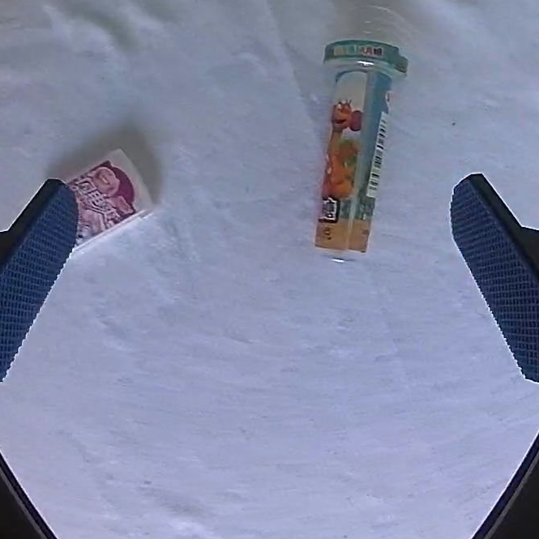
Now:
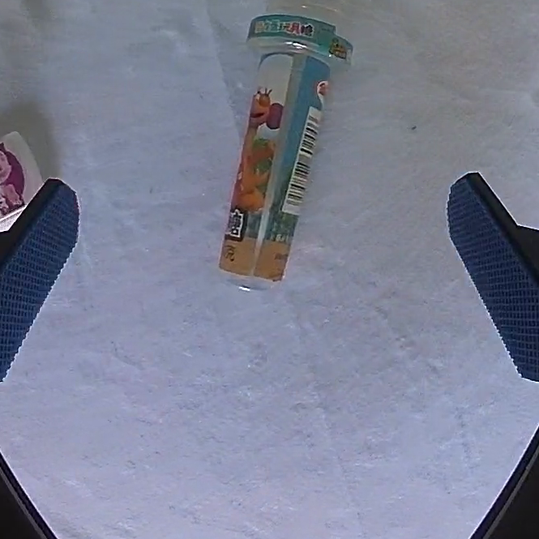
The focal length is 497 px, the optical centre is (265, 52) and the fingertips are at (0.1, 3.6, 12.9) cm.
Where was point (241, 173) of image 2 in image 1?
[331, 168]
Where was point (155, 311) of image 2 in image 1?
[258, 292]
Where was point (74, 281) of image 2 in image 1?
[184, 275]
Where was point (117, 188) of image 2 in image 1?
[217, 191]
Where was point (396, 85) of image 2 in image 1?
[437, 91]
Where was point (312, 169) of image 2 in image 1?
[383, 161]
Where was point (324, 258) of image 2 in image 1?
[395, 234]
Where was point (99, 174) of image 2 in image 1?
[199, 180]
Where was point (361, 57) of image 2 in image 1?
[410, 69]
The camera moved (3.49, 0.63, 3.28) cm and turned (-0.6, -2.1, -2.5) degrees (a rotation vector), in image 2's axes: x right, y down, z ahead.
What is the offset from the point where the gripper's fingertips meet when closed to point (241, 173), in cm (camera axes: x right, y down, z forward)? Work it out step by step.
Same point in image 1: (331, 168)
Lens distortion: small
Without the rotation = (331, 168) rotated by (0.6, 2.1, 2.5) degrees = (344, 166)
Shift in x = 344 - 241 = 103 px
Pixels from centre = 344 - 265 = 79 px
Depth = (focal length * move right - pixels from centre * move ahead) / shift = (497 * 3.49 - 79 * 3.28) / 103 = (1734.53 - 259.12) / 103 = 1475.41 / 103 = 14.3 cm
Right of the camera = (x - centre x) * depth / focal length = (241 - 265) * 14.3 / 497 = -0.7 cm
Down from the camera = (y - centre y) * depth / focal length = (173 - 52) * 14.3 / 497 = 3.5 cm
Offset = (right, down, depth) - fingertips = (-0.7, 3.5, 14.3) - (0.1, 3.6, 12.9) = (-0.8, -0.1, 1.4) cm
Is that point where the fingertips would close? maybe
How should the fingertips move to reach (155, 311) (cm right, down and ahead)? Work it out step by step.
Same point in image 1: (258, 292)
Lens distortion: too large to triangulate
Estimated depth ~ 14.0 cm
Right of the camera ~ -3.5 cm
Down from the camera ~ 8.3 cm
Offset = (right, down, depth) - fingertips = (-3.5, 8.3, 14.0) - (0.1, 3.6, 12.9) = (-3.6, 4.7, 1.1) cm
Is that point where the fingertips would close? no
